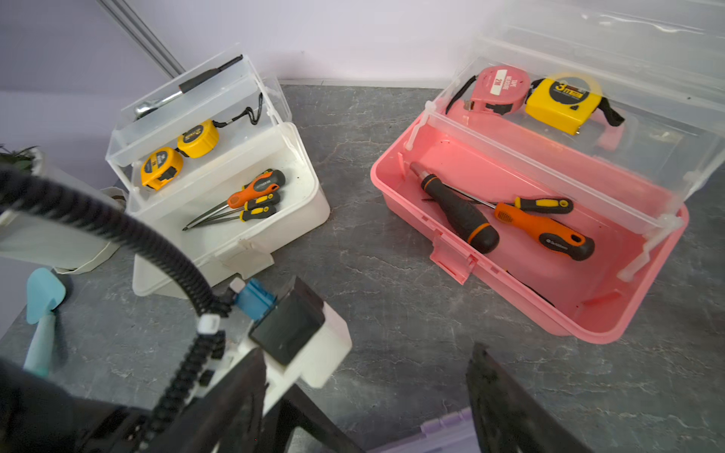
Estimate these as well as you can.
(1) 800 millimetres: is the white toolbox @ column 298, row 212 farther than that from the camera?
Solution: no
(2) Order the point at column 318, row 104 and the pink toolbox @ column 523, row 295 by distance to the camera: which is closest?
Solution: the pink toolbox @ column 523, row 295
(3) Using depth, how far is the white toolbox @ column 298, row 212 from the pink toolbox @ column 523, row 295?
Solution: 260 millimetres
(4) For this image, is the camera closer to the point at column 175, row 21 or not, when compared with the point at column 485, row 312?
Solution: no
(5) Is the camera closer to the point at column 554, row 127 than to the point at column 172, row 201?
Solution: yes
